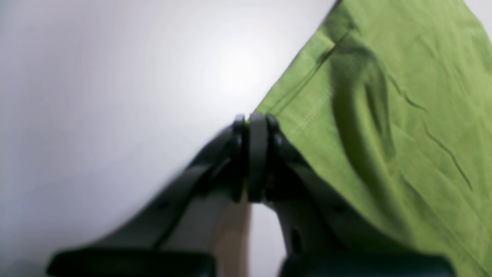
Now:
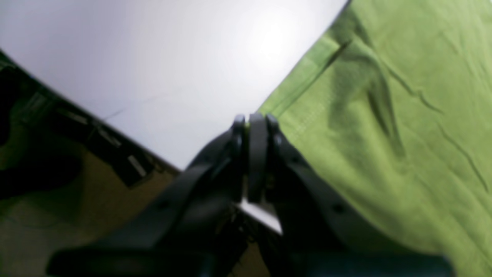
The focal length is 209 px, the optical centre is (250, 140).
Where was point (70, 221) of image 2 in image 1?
out of view
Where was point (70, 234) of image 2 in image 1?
out of view
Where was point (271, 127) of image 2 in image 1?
on the gripper
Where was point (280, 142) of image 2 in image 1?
on the gripper
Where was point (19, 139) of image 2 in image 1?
out of view
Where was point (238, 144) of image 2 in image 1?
on the gripper
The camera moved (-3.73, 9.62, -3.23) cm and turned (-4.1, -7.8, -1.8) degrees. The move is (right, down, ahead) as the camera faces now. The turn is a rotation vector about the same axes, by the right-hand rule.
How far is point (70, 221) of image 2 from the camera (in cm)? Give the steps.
Match in image 1: out of view, so can't triangulate
Depth: about 74.2 cm
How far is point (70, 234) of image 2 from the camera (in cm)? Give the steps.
Match in image 1: out of view, so can't triangulate
Depth: about 74.2 cm
